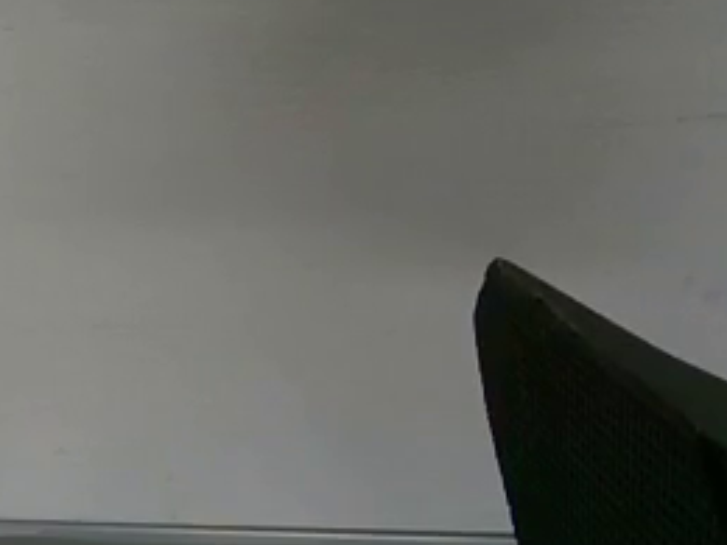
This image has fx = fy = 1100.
How far into the scene is the point at (62, 227), counting from the camera? A rough figure will do. Reply in plain English.
=> 31 centimeters or so.
How far into the scene is the point at (15, 359), counting from the camera? A rough figure will do. Reply in plain English.
=> 35 centimeters or so.
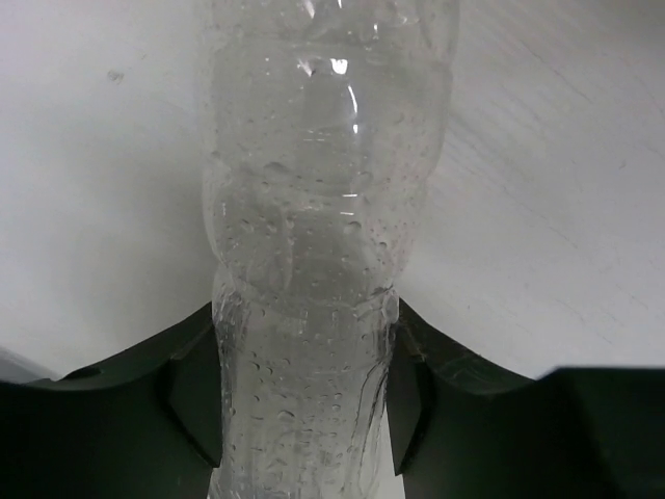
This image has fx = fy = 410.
How far into the scene is the point at (543, 20), counting from the camera? A rough figure will do. Reply in plain English.
=> 13 centimeters or so.
How far into the scene is the point at (76, 40), counting from the camera? A rough figure will do. Reply in plain English.
=> 14 centimeters or so.
